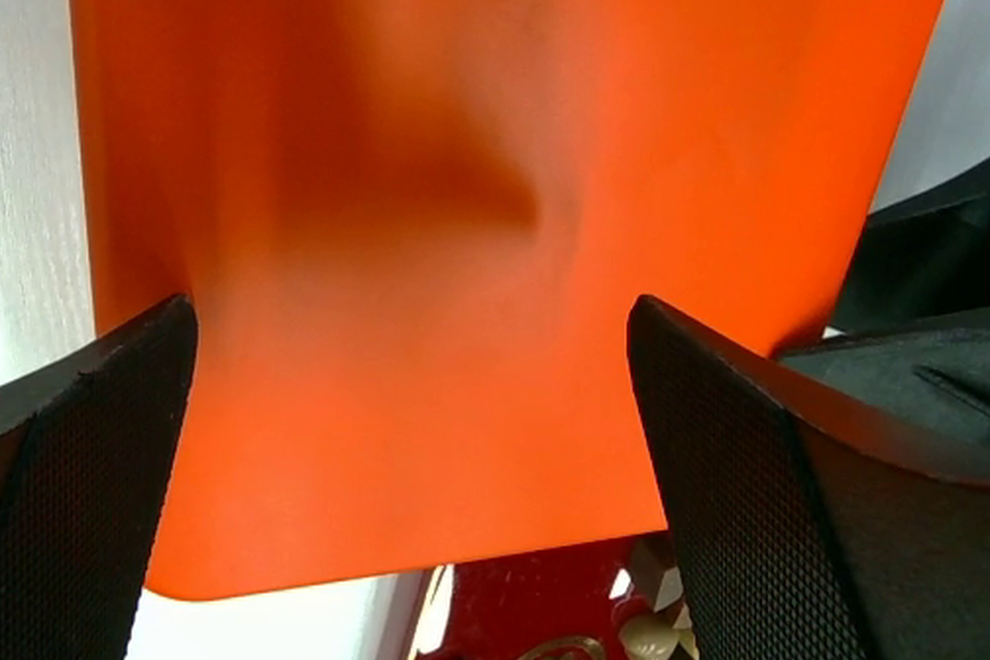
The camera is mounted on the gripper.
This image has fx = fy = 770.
fingertips—the lid at (505, 99) distance? Give it in cm.
=> 4.6 centimetres.
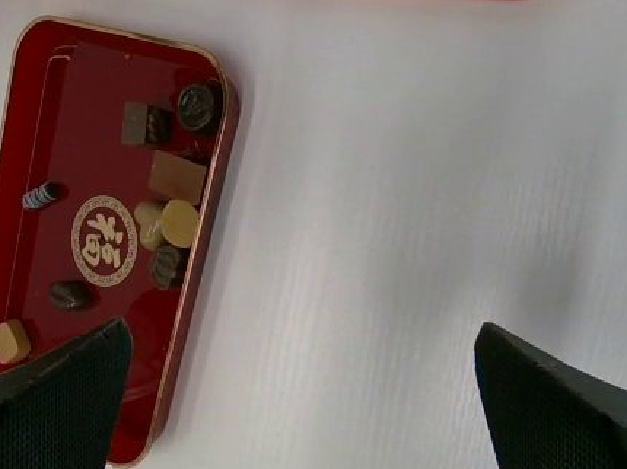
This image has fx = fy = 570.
fingertips—the dark red tray at (61, 121) distance? Give it in cm.
=> 28.0 centimetres.
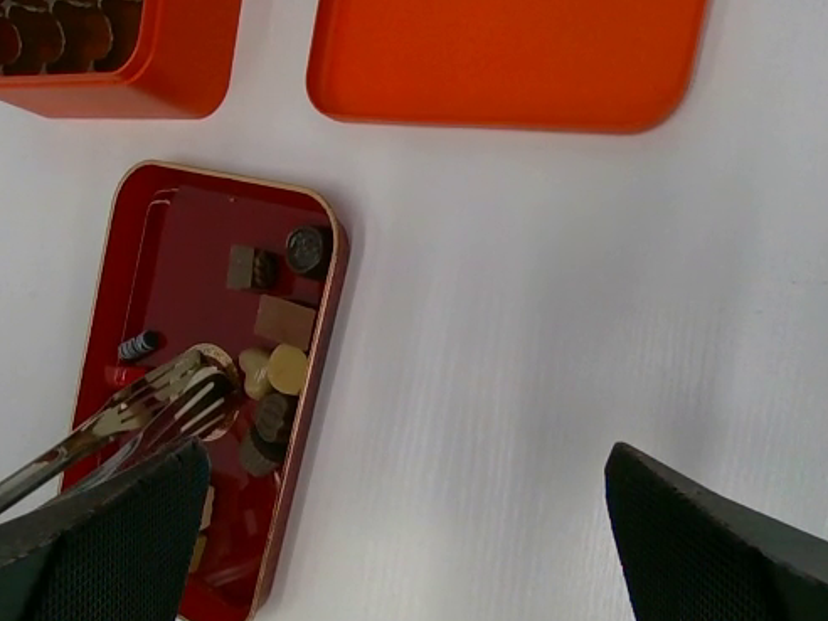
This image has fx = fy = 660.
fingertips—the chocolate at (285, 367) distance? Give it in cm.
=> 19.0 centimetres.
